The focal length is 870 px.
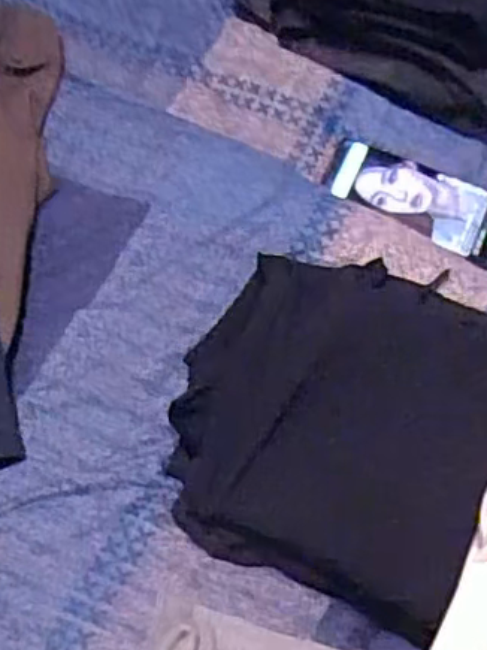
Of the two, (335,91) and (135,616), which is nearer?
(135,616)

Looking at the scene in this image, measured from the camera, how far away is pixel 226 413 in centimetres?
56.2

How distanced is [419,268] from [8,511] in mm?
351

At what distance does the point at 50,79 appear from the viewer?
78.7cm

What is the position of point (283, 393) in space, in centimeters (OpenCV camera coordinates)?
(2.5, 4.5, 56.9)

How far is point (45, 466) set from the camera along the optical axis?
624mm

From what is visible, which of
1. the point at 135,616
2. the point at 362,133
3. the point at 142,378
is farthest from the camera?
the point at 362,133

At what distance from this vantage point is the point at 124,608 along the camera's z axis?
0.561 metres

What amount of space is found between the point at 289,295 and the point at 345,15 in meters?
0.305

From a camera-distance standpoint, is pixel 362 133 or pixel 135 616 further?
pixel 362 133

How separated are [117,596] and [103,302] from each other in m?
0.228

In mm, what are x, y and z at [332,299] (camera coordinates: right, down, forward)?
(61, -18, 607)

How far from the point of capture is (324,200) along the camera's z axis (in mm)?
708

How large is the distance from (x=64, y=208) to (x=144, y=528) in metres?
0.280

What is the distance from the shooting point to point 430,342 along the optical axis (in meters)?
0.600

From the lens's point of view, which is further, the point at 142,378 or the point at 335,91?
the point at 335,91

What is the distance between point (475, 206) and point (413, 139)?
87 mm

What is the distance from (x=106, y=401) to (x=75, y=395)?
0.081ft

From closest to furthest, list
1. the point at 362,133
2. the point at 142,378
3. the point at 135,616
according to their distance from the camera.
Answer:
the point at 135,616, the point at 142,378, the point at 362,133

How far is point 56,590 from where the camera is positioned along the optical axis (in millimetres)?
571

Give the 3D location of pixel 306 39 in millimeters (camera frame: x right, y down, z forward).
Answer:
(58, -264, 805)

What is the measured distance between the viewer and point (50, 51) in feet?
2.646

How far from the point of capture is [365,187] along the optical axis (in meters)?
0.770
